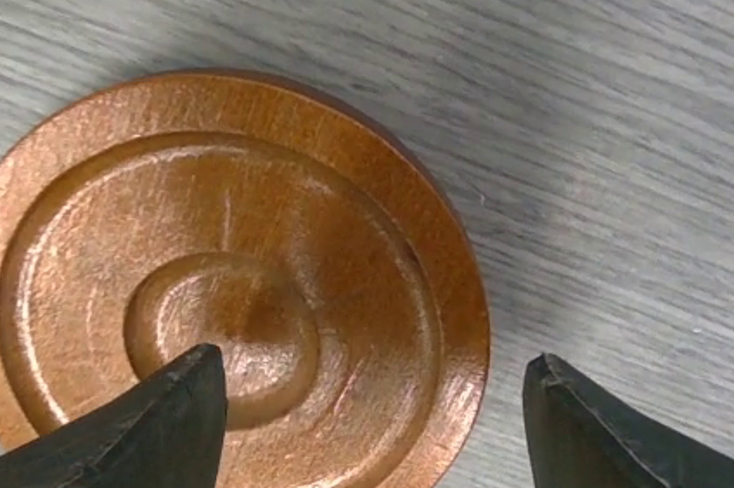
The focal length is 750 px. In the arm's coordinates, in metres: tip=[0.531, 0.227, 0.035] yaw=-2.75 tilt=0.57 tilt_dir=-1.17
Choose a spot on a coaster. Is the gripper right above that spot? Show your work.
Coaster: at (205, 211)
Going straight down, the gripper lands at: (372, 360)
Error right in the picture ~ -0.032 m
Error up in the picture ~ 0.030 m
Picture right, in the arm's axes = (cos(yaw), sin(yaw)) = (cos(-2.75), sin(-2.75)) = (-0.924, -0.382)
Picture up, in the arm's axes = (-sin(yaw), cos(yaw)) = (0.382, -0.924)
Move = error right * picture right + error up * picture up = -0.032 * (-0.924, -0.382) + 0.030 * (0.382, -0.924) = (0.041, -0.015) m
New position = tip + move = (0.531, 0.227) + (0.041, -0.015) = (0.572, 0.212) m
Distance to move = sqrt(0.041**2 + (-0.015)**2) = 0.044 m
Lined up (within 0.02 m)? 0.044 >= 0.02, so no
